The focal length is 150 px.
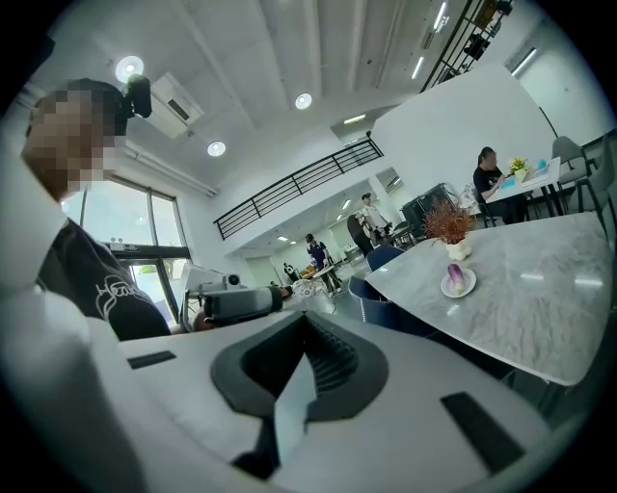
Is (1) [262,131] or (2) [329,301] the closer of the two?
(2) [329,301]

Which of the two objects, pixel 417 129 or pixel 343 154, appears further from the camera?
pixel 343 154

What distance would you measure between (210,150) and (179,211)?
198.5cm

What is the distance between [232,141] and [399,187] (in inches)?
252.21

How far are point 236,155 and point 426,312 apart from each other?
20.238 feet

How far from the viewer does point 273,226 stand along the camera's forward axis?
4.442 meters

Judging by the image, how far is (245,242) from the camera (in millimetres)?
4530

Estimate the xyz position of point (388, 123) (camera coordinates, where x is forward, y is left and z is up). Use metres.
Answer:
(3.017, -2.254, 3.272)

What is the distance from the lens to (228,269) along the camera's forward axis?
14.242 feet

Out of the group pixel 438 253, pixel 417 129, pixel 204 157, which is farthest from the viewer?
pixel 204 157

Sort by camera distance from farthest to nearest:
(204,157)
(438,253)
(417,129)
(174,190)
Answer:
(204,157), (174,190), (417,129), (438,253)

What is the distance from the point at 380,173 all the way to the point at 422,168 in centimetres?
143.4

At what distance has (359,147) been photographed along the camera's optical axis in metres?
4.338

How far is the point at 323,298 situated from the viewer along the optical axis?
2699 mm

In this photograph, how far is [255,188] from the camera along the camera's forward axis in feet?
15.035

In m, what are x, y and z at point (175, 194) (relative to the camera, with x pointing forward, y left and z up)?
(3.369, 3.928, 1.459)

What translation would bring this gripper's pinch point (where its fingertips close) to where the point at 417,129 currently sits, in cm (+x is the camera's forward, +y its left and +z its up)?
(222.0, -253.9, 264.0)

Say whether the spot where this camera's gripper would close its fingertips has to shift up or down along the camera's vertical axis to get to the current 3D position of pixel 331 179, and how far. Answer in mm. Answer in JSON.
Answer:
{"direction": "up", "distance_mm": 2000}

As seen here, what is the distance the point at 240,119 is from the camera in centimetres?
360.5

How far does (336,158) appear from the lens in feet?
14.158

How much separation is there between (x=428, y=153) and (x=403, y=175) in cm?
123.5

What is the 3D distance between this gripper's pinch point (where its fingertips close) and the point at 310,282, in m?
2.343

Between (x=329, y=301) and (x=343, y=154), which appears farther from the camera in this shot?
(x=343, y=154)

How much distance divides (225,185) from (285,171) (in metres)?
2.308

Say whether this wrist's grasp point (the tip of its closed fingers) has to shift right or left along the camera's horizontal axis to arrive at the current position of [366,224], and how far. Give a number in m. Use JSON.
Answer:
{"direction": "right", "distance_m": 1.449}

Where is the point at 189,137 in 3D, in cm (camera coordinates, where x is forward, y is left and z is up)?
(301.1, 346.5, 311.5)

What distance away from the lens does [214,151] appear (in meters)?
3.371
